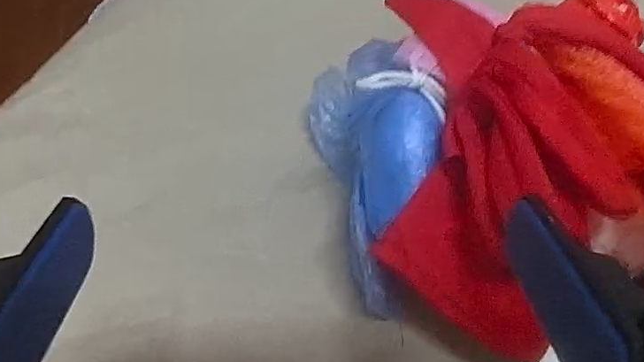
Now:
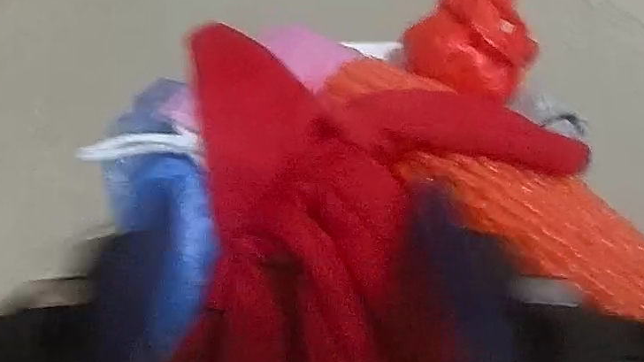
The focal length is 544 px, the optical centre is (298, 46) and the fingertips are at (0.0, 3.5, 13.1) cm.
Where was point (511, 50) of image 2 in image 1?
[627, 25]
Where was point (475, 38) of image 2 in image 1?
[599, 15]
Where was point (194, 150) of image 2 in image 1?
[403, 76]
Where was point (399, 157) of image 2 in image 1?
[555, 50]
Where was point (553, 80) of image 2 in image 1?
out of view
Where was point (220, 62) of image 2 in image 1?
[420, 12]
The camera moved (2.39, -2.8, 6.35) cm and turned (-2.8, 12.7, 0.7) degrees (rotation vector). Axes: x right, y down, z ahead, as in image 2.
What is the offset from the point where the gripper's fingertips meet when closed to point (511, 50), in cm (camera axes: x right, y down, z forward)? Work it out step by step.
Same point in image 1: (627, 25)
Lens distortion: too large to triangulate
Estimated depth ≈ 20.9 cm
Right of the camera ≈ 8.7 cm
Down from the camera ≈ 0.2 cm
Offset = (right, down, depth) − fingertips = (8.7, 0.2, 20.9) − (0.0, 3.5, 13.1) = (8.7, -3.3, 7.8) cm
Would closing now pinch that exact spot? no
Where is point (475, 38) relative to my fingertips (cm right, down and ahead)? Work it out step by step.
Same point in image 1: (599, 15)
Lens distortion: too large to triangulate
Estimated depth ≈ 20.8 cm
Right of the camera ≈ 7.0 cm
Down from the camera ≈ -0.3 cm
Offset = (right, down, depth) − fingertips = (7.0, -0.3, 20.8) − (0.0, 3.5, 13.1) = (7.0, -3.8, 7.7) cm
Would closing now pinch that exact spot? no
